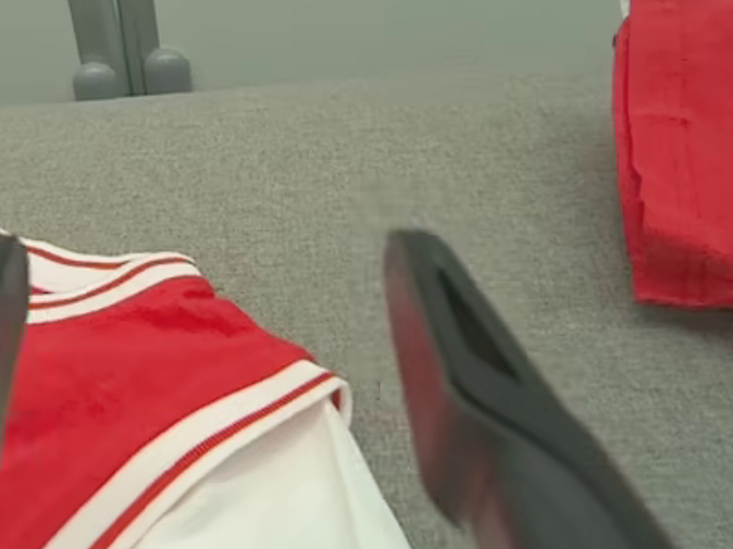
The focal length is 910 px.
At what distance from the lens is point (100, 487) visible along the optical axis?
0.219m

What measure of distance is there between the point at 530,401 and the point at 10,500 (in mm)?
172

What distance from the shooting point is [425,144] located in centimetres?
37.6

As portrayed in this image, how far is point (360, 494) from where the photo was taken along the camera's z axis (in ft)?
0.742

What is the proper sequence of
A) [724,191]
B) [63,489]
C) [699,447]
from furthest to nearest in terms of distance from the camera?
1. [724,191]
2. [699,447]
3. [63,489]

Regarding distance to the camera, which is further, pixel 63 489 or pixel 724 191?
pixel 724 191

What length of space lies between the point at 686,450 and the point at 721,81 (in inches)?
5.21

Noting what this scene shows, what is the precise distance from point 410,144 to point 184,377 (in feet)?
0.547

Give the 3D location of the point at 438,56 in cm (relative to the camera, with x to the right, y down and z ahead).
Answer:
(5.7, -17.6, 75.1)

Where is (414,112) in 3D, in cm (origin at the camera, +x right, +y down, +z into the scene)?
(2.0, -7.0, 40.2)

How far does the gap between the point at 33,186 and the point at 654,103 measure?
0.749 ft

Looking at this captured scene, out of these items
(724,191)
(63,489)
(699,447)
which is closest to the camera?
(63,489)

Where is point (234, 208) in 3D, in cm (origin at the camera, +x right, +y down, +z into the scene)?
(-4.8, -2.4, 33.5)

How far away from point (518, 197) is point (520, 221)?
15mm

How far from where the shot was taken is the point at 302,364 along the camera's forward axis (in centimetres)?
24.9

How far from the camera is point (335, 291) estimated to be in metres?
0.298

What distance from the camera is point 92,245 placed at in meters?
0.315

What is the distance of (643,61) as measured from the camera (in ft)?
1.075

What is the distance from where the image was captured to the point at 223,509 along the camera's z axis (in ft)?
0.722

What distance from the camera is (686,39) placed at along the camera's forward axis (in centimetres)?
33.1

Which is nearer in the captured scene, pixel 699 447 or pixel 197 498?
pixel 197 498

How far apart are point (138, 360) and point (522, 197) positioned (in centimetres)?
15.8
